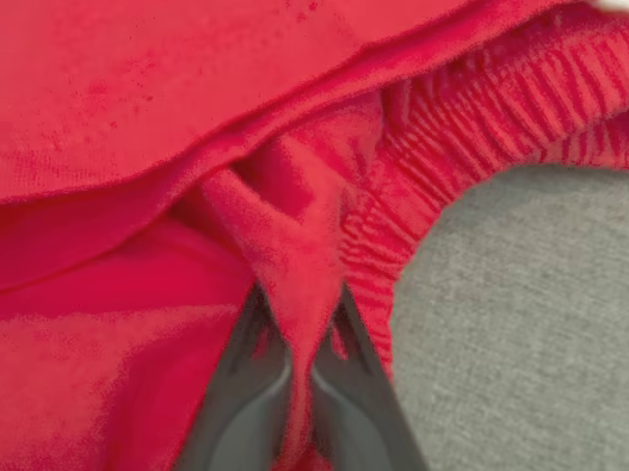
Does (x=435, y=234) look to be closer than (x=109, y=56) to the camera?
No

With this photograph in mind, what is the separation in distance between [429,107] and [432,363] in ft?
0.163

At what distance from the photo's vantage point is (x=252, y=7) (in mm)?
100

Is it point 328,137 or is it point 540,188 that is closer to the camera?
point 328,137

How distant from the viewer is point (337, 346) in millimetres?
86

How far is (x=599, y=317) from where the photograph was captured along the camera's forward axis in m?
0.122

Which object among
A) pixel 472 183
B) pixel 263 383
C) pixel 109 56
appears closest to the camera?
pixel 263 383

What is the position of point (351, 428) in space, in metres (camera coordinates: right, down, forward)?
(0.004, 0.023, 0.070)

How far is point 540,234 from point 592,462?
4.6cm

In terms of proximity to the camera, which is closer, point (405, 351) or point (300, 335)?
point (300, 335)

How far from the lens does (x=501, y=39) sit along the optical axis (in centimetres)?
11.1

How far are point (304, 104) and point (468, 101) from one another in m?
0.036

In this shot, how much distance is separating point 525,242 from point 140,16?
89 mm

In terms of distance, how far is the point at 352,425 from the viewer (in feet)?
0.232

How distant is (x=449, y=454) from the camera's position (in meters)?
0.110

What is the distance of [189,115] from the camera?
0.092 metres

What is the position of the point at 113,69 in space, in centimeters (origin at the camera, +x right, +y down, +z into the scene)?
(-3.4, -2.8, 9.7)

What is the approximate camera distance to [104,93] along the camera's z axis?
95 millimetres

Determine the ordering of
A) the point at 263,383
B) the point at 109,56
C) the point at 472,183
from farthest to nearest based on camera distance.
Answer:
the point at 472,183, the point at 109,56, the point at 263,383

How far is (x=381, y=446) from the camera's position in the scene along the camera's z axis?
0.068 metres

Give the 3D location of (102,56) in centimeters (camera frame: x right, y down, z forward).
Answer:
(-3.7, -3.1, 10.0)

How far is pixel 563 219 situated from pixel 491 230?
0.017 m
